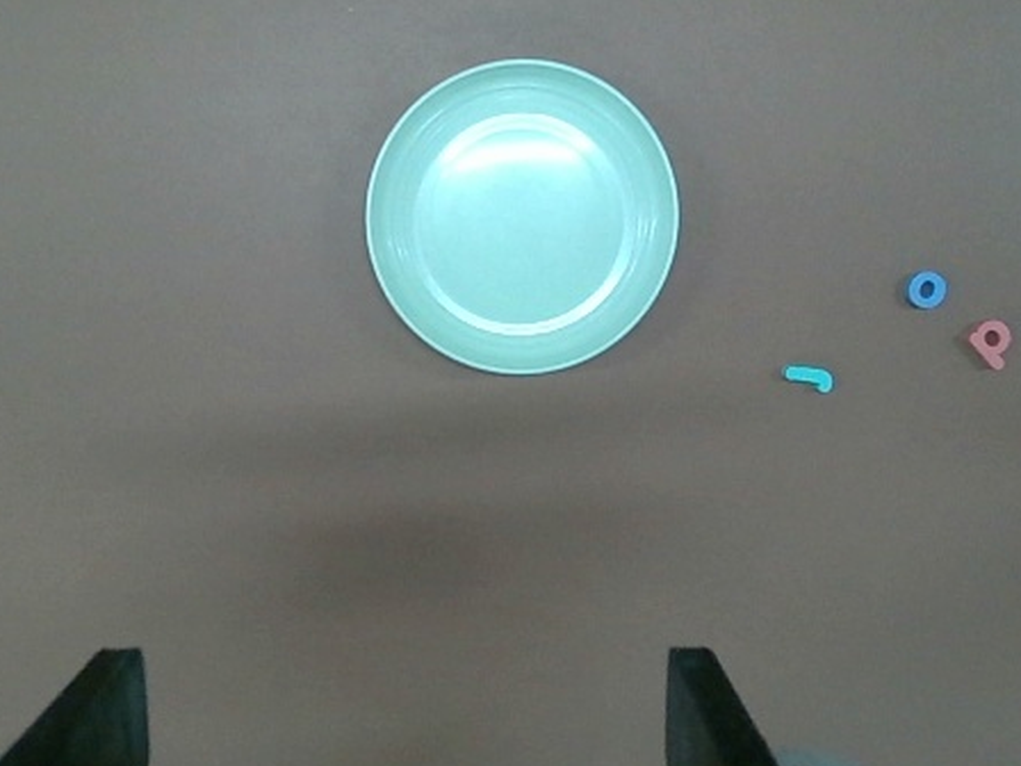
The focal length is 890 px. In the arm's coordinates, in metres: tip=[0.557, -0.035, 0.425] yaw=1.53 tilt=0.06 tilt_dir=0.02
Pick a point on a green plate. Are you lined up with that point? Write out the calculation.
Green plate: pixel (520, 192)
Going straight down, the gripper lands at: (447, 335)
Error right in the image ≈ 0.049 m
Error up in the image ≈ 0.090 m
Image right, in the arm's axes = (cos(yaw), sin(yaw)) = (cos(1.53), sin(1.53)) = (0.041, 0.999)
Image up, in the arm's axes = (-sin(yaw), cos(yaw)) = (-0.999, 0.041)
Move = error right × image right + error up × image up = 0.049 × (0.041, 0.999) + 0.090 × (-0.999, 0.041) = (-0.088, 0.053) m
Target = tip + move = (0.557, -0.035) + (-0.088, 0.053) = (0.469, 0.018) m
Length of the move = √((-0.088)² + 0.053²) = 0.103 m
Lined up (within 0.02 m)? 0.103 ≥ 0.02, so no
